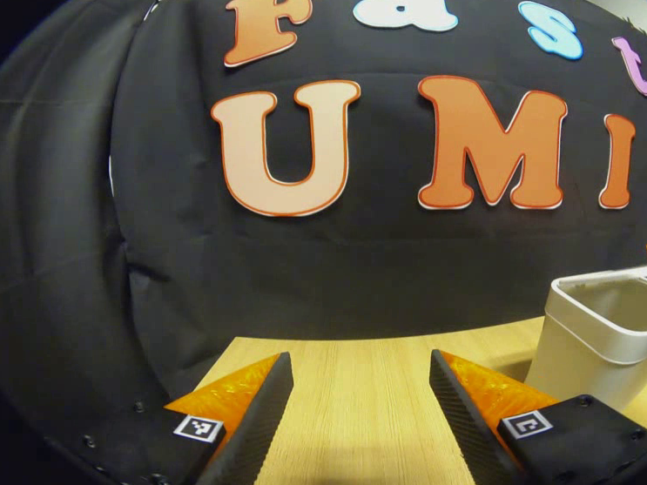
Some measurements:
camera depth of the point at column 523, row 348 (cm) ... 51.0
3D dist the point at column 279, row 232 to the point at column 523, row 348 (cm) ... 66.5
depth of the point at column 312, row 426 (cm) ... 39.5
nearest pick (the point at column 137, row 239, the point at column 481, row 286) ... point at column 137, row 239
